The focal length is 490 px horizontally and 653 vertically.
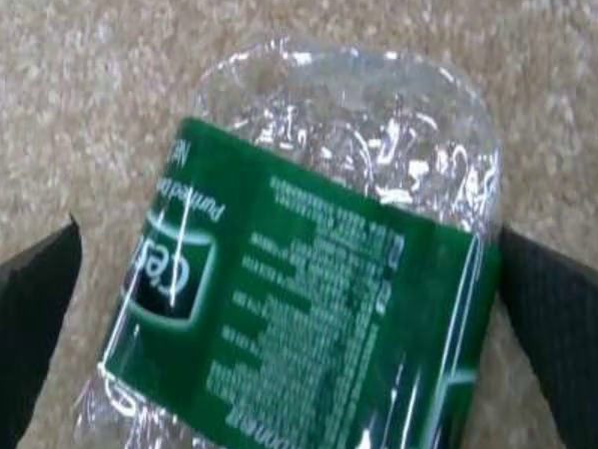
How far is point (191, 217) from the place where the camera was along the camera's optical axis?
0.351ft

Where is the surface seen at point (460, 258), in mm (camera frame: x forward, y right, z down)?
(102, 32, 5)

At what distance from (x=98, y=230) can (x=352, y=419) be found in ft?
0.254

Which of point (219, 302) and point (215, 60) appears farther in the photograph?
point (215, 60)

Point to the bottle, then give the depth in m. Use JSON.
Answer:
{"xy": [301, 334], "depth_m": 0.100}

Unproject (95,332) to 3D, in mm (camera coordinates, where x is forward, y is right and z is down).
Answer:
(121, -53, 21)

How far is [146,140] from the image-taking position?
0.132 metres

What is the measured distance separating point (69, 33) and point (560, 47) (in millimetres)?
139

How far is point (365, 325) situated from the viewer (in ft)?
0.326

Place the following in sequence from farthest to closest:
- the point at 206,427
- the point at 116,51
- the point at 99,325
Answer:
1. the point at 116,51
2. the point at 99,325
3. the point at 206,427

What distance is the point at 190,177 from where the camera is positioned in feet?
0.357

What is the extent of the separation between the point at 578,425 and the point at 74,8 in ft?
0.527

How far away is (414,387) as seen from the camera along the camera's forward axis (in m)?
0.097

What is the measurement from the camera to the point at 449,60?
125 mm

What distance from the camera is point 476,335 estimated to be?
0.330ft

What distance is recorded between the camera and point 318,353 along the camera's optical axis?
9.9 centimetres

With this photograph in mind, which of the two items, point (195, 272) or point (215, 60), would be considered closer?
point (195, 272)
